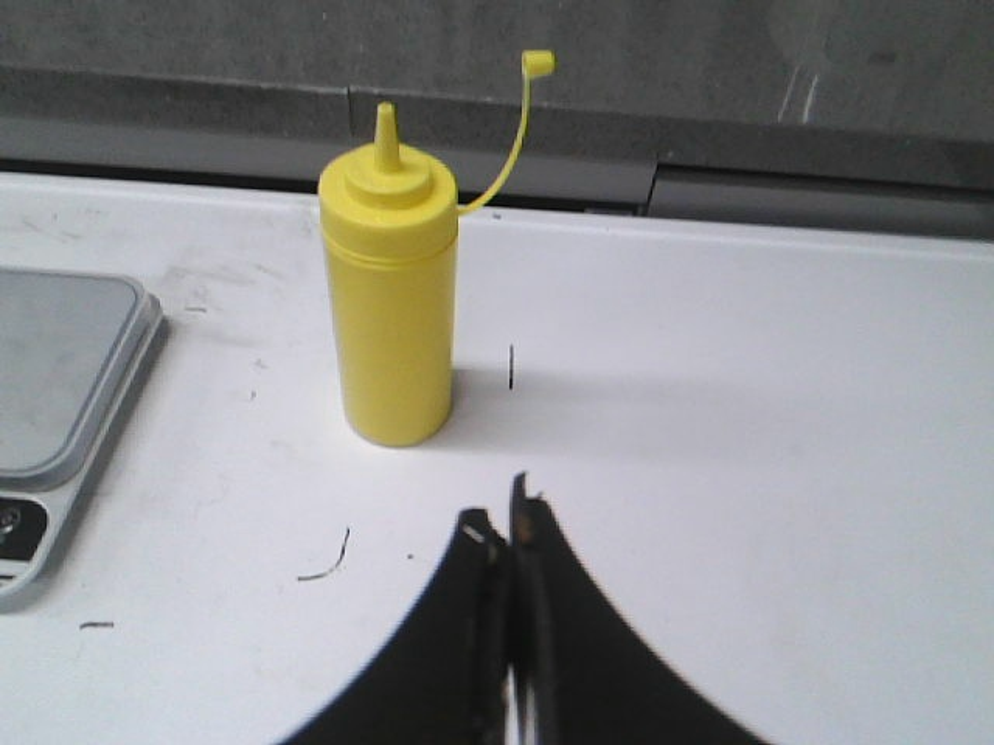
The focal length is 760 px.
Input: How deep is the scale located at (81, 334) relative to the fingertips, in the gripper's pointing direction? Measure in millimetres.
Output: around 310 millimetres
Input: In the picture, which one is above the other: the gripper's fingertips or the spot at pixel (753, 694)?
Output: the gripper's fingertips
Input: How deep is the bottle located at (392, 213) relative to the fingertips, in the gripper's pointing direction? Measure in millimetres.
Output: around 226 millimetres
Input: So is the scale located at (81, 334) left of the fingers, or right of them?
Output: left
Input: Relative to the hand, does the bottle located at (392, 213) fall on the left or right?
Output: left
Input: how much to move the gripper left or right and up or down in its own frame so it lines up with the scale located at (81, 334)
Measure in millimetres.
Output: 236 millimetres to the left / 70 millimetres down
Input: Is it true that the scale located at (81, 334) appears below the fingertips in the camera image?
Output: no
